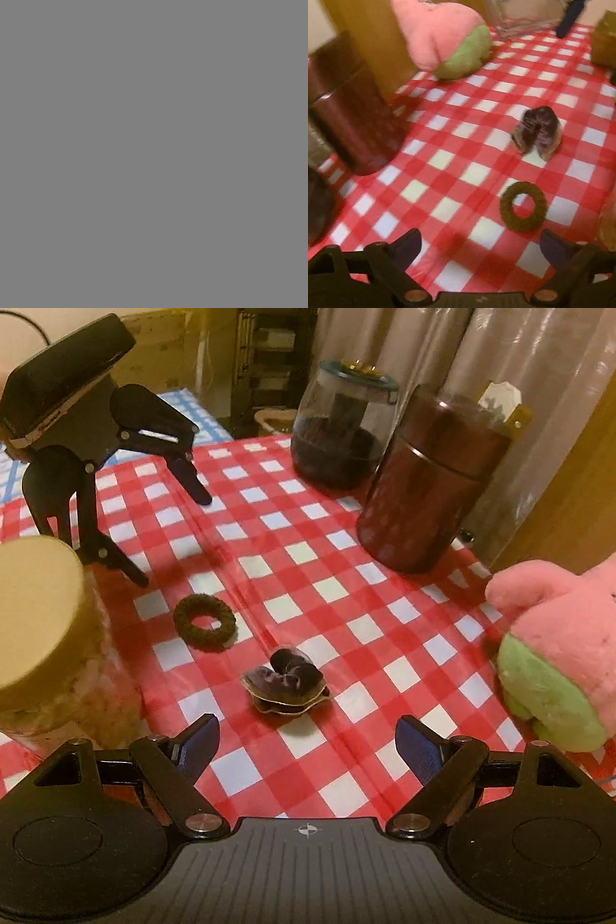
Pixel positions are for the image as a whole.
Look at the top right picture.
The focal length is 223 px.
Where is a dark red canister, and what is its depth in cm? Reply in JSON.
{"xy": [350, 109], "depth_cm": 23.3}
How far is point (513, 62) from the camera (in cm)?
38.9
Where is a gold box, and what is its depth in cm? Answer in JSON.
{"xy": [612, 40], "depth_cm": 27.3}
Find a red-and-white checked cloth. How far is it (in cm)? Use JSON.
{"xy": [457, 156], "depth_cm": 28.1}
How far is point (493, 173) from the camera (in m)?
0.254
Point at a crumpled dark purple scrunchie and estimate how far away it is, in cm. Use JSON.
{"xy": [537, 133], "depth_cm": 24.0}
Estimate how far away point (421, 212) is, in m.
0.244
